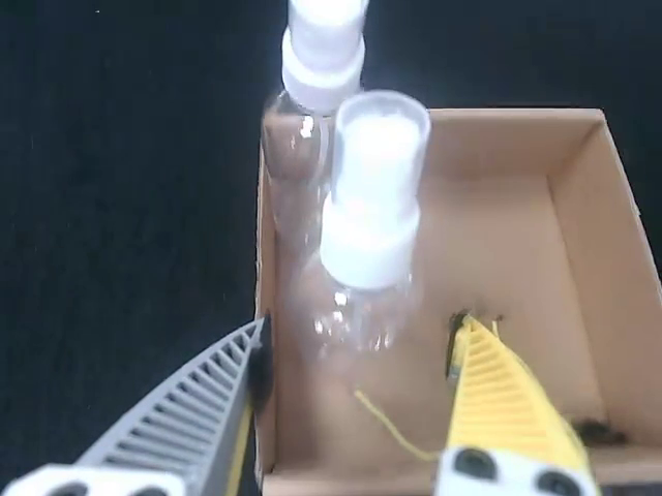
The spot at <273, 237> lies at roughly 22.6 centimeters from the camera.
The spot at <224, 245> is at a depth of 23.5 centimeters.
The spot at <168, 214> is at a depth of 24.1 centimeters.
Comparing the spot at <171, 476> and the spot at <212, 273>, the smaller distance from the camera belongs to the spot at <171, 476>.
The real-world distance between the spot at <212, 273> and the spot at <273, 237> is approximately 3.5 centimeters.
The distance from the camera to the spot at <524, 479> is 7.2 centimeters.
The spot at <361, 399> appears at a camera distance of 21.2 centimeters.
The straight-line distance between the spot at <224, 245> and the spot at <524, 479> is 18.4 centimeters.
